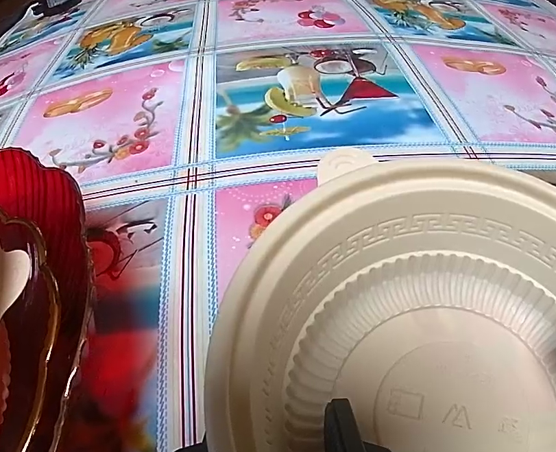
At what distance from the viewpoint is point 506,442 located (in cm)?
10.9

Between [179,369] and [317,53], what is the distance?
0.781 feet

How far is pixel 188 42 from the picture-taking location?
1.048 ft

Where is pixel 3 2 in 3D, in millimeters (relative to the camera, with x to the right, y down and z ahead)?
(-863, -771, 1010)

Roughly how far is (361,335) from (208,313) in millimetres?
56

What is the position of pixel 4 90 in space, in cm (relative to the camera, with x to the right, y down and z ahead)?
(-25.0, -13.8, 32.0)

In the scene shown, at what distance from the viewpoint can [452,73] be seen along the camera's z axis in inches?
10.57

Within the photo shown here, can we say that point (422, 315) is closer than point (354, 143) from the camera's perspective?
Yes

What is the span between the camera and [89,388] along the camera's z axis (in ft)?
0.431

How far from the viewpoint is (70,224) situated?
12.6cm

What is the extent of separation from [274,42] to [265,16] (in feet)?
0.208

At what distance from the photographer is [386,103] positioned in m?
0.240

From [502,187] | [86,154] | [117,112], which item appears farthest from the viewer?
[117,112]

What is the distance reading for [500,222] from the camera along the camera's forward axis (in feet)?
0.430

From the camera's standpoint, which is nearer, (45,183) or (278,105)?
(45,183)

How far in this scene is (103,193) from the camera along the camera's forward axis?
20.0 cm

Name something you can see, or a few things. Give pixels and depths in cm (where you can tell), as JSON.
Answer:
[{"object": "cream plastic plate", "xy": [472, 347], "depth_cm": 13.2}, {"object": "bright fruit-print cloth", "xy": [300, 86], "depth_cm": 25.6}, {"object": "red ribbed glass plate", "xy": [59, 236]}, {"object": "smaller gold-rimmed red plate", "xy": [33, 347], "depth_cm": 11.0}]

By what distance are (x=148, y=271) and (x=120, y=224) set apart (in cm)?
3.4
